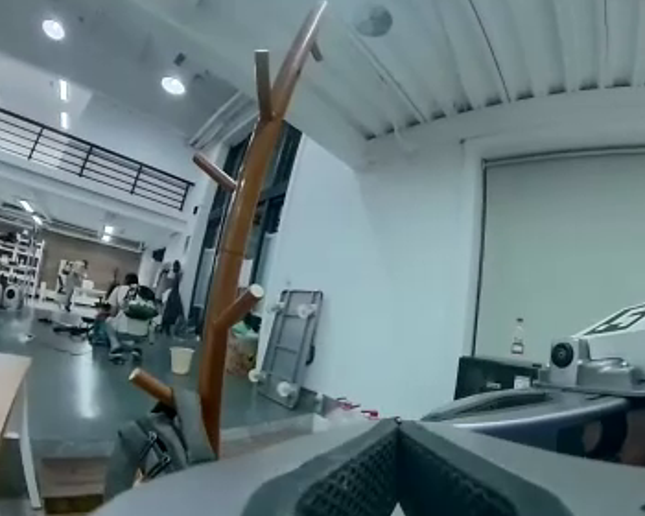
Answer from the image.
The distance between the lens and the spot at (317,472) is 2.6 in.
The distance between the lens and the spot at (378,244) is 90.8 in.
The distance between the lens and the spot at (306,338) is 99.3 in.
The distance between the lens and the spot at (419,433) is 3.3 in.
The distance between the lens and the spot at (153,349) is 139.4 in.
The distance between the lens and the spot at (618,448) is 2.6 in.
